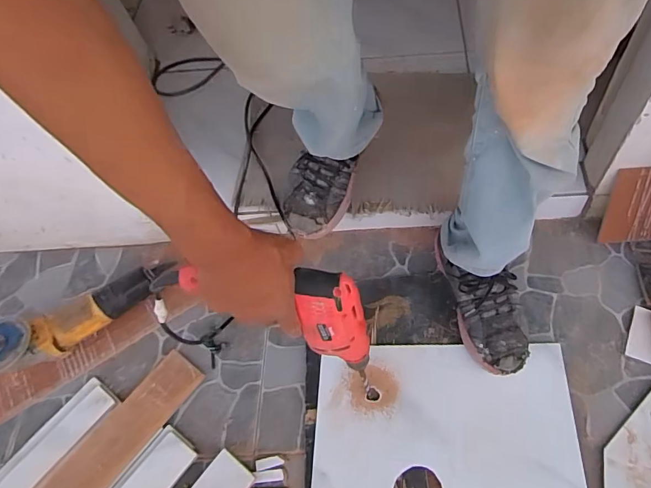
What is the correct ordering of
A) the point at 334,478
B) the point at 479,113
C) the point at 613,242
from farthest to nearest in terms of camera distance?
the point at 613,242, the point at 334,478, the point at 479,113

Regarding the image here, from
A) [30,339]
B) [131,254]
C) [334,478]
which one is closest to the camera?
[334,478]

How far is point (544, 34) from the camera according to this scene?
0.35 metres

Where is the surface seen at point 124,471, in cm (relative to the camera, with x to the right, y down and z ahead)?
(-29.8, 35.0, 72.2)

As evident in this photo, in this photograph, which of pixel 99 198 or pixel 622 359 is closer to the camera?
pixel 622 359

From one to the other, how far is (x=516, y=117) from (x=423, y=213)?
354 mm

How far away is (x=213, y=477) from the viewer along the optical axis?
0.68 m

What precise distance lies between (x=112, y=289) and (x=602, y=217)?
2.846 feet

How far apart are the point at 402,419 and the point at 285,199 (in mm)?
405

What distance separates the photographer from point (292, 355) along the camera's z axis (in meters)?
0.76

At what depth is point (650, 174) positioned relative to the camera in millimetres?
647

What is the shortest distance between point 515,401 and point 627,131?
445 millimetres

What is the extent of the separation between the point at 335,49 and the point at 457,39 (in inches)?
31.97

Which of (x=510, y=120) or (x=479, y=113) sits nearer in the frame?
(x=510, y=120)

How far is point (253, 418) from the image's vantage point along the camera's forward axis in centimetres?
73.1

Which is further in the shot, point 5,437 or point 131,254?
point 131,254

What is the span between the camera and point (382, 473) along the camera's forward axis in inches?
24.74

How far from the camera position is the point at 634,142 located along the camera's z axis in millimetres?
601

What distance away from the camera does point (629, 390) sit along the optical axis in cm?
62.3

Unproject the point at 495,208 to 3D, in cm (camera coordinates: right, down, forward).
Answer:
(22.0, -4.5, 53.6)

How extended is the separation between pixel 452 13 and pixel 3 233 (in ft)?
3.51

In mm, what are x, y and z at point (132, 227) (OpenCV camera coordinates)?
(-342, -28, 885)

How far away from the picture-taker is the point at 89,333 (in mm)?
835
